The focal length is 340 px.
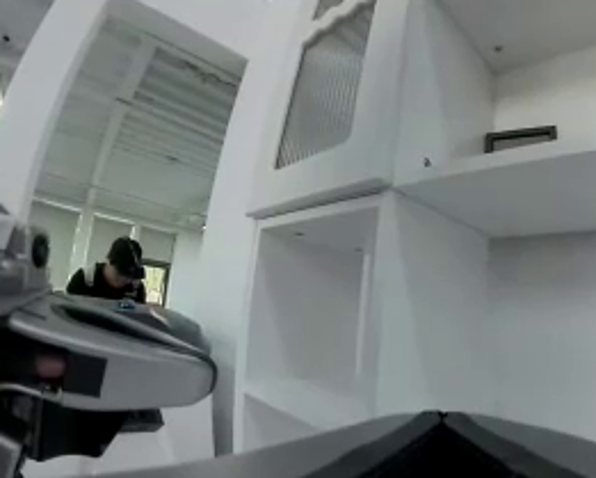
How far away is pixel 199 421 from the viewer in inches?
35.28

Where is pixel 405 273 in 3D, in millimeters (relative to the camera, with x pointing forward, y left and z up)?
(341, -107, -35)

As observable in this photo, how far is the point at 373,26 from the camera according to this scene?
1.350 feet

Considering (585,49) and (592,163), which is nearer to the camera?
(592,163)

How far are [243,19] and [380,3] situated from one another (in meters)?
1.748

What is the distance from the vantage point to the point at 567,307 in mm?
360

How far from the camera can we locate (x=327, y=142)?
0.440 m

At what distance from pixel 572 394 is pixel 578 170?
12.91 inches

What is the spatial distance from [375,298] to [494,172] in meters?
0.162

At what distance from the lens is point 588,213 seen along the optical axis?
0.938 ft

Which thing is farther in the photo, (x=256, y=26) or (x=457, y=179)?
(x=256, y=26)

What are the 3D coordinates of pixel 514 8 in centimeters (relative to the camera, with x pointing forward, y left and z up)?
(37.4, -27.5, 34.4)

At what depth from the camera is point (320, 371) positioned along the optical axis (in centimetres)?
59.4

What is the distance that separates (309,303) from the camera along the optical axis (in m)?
0.592

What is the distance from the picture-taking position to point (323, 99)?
48.1 centimetres

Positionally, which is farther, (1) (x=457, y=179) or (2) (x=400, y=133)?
(2) (x=400, y=133)

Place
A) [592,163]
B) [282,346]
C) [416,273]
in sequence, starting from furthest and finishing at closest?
[282,346] > [416,273] > [592,163]

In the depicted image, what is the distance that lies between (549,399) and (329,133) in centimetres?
47.0

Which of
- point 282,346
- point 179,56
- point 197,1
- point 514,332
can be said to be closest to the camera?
point 514,332

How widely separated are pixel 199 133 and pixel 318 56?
287.2 cm

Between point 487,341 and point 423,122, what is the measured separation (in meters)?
0.325

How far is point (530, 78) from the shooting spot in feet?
1.486

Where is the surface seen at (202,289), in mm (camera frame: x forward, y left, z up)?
(1548, 410, -207)
